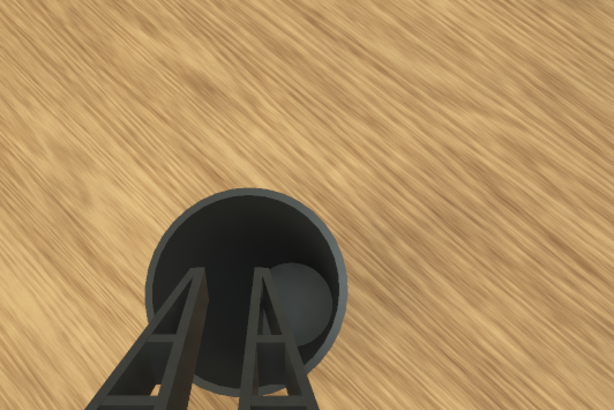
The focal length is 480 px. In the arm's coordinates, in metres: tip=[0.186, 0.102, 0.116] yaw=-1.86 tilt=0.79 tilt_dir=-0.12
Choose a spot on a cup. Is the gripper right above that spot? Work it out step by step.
Cup: pixel (230, 260)
Going straight down, the gripper lands at: (300, 306)
Error right in the picture: about -0.027 m
Error up in the picture: about 0.020 m
Picture right, in the arm's axes = (cos(yaw), sin(yaw)) = (cos(-1.86), sin(-1.86)) = (-0.285, -0.958)
Picture up, in the arm's axes = (-sin(yaw), cos(yaw)) = (0.958, -0.285)
Move = error right * picture right + error up * picture up = -0.027 * (-0.285, -0.958) + 0.020 * (0.958, -0.285) = (0.027, 0.020) m
New position = tip + move = (0.186, 0.102) + (0.027, 0.020) = (0.213, 0.122) m
Distance to move = sqrt(0.027^2 + 0.020^2) = 0.034 m
Lined up (within 0.02 m)? 0.034 >= 0.02, so no
